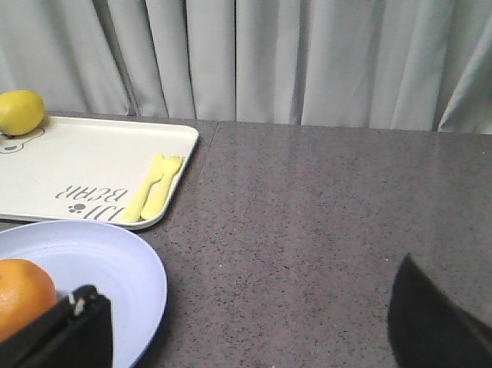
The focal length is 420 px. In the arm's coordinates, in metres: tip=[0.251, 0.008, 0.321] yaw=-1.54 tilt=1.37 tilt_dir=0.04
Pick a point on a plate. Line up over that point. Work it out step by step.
Plate: pixel (80, 252)
Spot straight below the gripper: below the image
Offset right in the image ~ -0.172 m
Offset up in the image ~ 0.255 m
Image right, in the arm's axes = (cos(yaw), sin(yaw)) = (cos(-1.54), sin(-1.54)) = (0.031, -1.000)
Image up, in the arm's axes = (-sin(yaw), cos(yaw)) = (1.000, 0.031)
Move = offset right * image right + offset up * image up = -0.172 * (0.031, -1.000) + 0.255 * (1.000, 0.031) = (0.250, 0.180) m
Goal = tip + move = (0.251, 0.008) + (0.250, 0.180) = (0.501, 0.188) m
Length of the move = sqrt(0.250**2 + 0.180**2) = 0.308 m
Lined up to begin with (within 0.02 m)? 0.308 >= 0.02, so no
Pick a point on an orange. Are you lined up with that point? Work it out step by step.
Orange: pixel (9, 292)
Spot straight below the gripper: below the image
Offset right in the image ~ -0.182 m
Offset up in the image ~ 0.155 m
Image right, in the arm's axes = (cos(yaw), sin(yaw)) = (cos(-1.54), sin(-1.54)) = (0.031, -1.000)
Image up, in the arm's axes = (-sin(yaw), cos(yaw)) = (1.000, 0.031)
Move = offset right * image right + offset up * image up = -0.182 * (0.031, -1.000) + 0.155 * (1.000, 0.031) = (0.149, 0.187) m
Goal = tip + move = (0.251, 0.008) + (0.149, 0.187) = (0.400, 0.195) m
Length of the move = sqrt(0.149**2 + 0.187**2) = 0.239 m
Lined up (within 0.02 m)? 0.239 >= 0.02, so no
